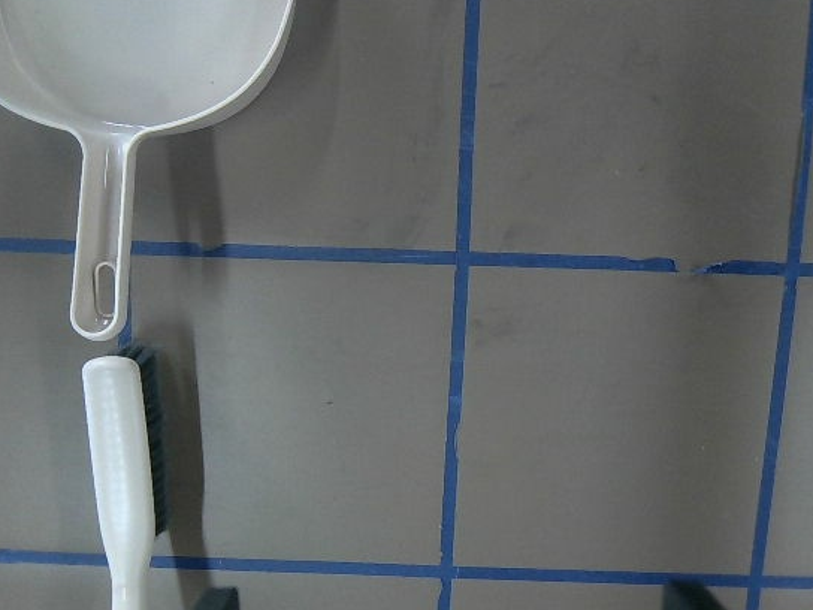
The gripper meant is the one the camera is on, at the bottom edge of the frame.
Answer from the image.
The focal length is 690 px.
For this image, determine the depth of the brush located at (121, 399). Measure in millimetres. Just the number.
461
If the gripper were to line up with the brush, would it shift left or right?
left
